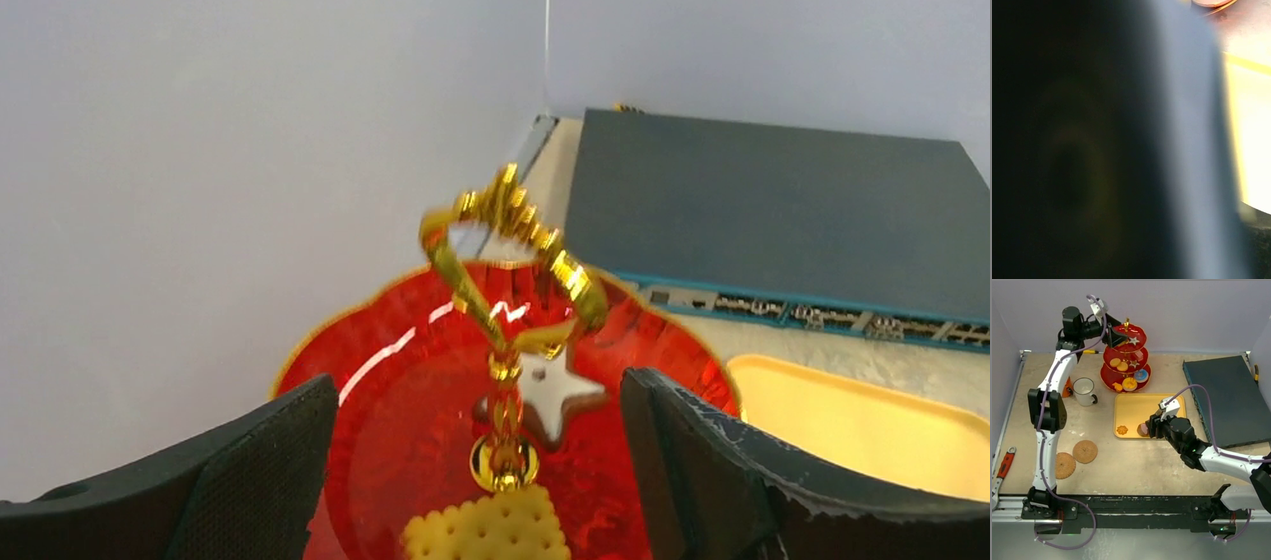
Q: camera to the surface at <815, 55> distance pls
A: 24.8 in
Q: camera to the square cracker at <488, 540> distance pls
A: 6.3 in
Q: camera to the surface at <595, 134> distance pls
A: 25.6 in
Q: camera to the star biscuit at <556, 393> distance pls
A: 7.7 in
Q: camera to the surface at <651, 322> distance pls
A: 8.1 in
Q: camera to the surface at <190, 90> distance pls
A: 10.8 in
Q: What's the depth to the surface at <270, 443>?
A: 4.2 in
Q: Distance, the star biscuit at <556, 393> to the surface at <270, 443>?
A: 4.3 in
